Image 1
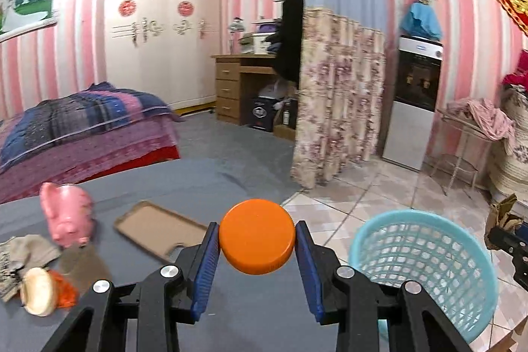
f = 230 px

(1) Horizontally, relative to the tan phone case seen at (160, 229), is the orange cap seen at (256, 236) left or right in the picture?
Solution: right
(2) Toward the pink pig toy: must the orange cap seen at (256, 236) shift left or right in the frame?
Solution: left
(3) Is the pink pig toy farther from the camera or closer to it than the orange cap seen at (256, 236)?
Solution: farther
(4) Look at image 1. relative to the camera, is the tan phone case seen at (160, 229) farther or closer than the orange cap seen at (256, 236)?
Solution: farther
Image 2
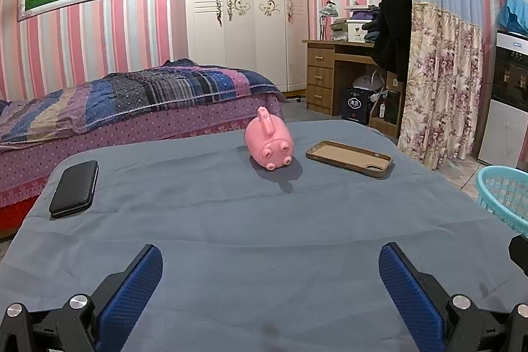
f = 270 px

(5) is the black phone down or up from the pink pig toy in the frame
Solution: down
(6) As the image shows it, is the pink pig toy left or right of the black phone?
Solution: right
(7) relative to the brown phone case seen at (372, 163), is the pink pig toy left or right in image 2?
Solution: left
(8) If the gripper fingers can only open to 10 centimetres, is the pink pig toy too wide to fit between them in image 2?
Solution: no
